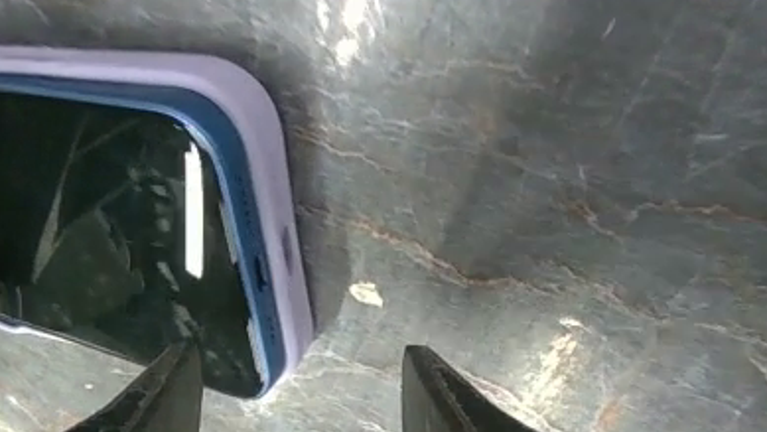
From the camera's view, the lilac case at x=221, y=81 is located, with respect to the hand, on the left.
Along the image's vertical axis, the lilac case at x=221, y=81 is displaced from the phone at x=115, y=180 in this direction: up.
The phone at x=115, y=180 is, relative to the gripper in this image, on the left.
